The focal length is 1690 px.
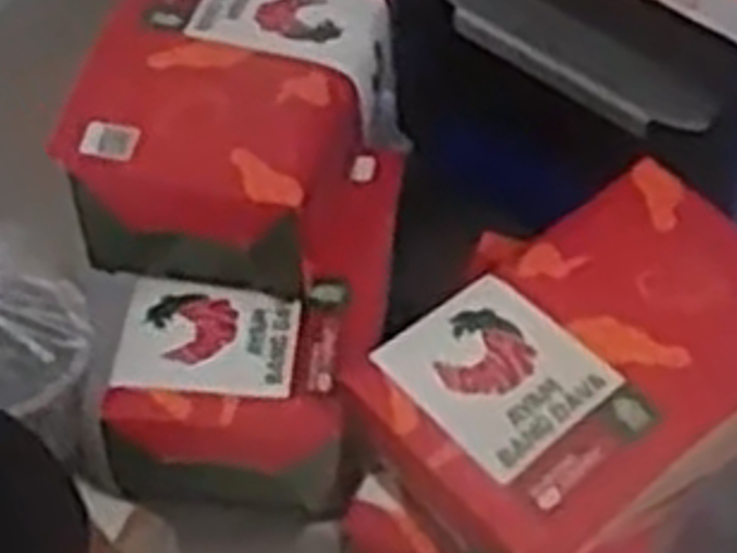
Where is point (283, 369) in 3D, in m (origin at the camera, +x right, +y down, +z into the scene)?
(-0.039, 0.042, 0.778)

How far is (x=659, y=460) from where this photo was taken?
65.5 centimetres

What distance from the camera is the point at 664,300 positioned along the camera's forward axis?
709 millimetres

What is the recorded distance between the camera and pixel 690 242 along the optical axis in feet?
2.38

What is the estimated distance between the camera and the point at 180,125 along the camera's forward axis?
773mm

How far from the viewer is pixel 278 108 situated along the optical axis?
2.539 feet

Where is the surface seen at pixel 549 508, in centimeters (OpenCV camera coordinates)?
(6.7, 8.6, 65.2)

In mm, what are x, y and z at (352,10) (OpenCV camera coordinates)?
(-8, -133, 840)

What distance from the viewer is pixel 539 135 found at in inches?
36.01

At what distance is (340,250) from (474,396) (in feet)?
0.49

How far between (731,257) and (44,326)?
29.6cm

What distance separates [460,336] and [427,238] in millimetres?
228

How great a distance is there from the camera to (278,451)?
0.77m

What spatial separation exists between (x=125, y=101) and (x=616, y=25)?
0.24m

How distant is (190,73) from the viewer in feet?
2.61

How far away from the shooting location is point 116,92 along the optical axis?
77.8cm

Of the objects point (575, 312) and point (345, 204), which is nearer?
point (575, 312)

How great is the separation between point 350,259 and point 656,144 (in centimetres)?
15.4

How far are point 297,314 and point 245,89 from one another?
108 mm

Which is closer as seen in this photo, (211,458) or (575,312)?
(575,312)
